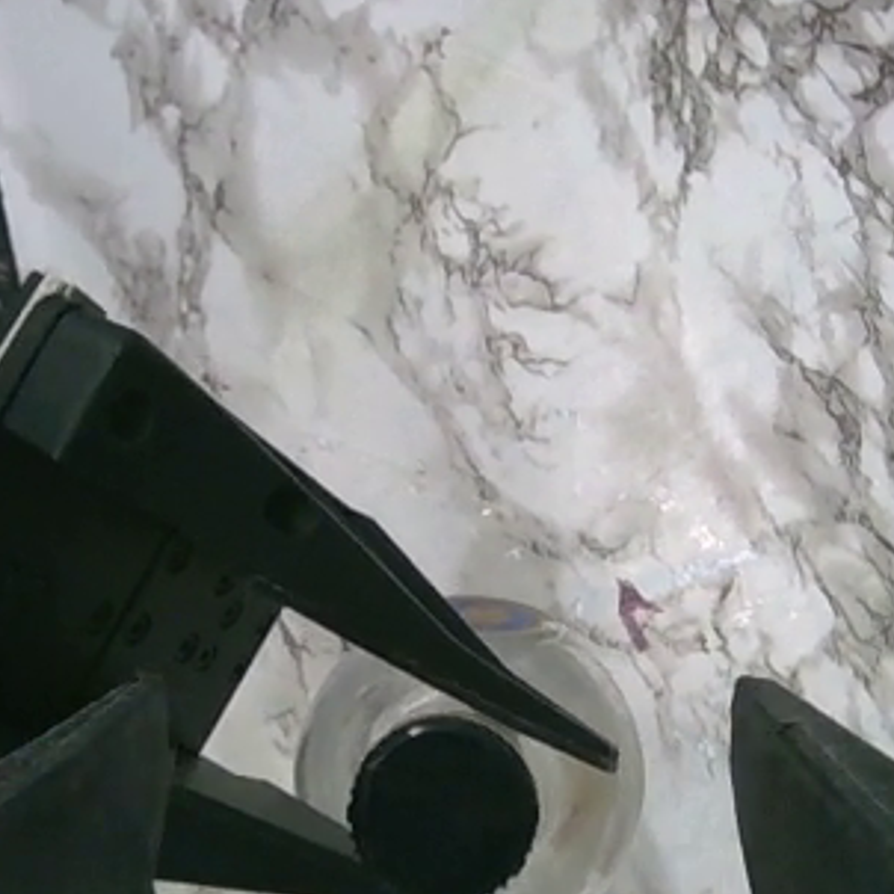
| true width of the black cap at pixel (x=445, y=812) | 1in |
